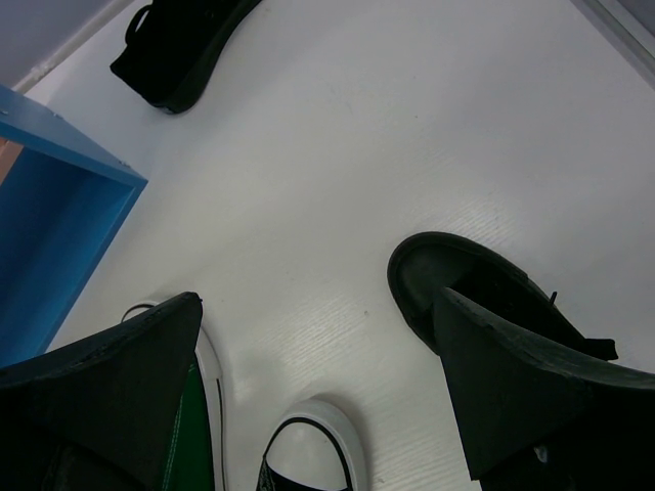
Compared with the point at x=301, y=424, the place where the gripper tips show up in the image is higher.
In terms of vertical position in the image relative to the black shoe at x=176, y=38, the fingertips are further down.
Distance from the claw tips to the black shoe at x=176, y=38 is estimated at 35.9 cm.
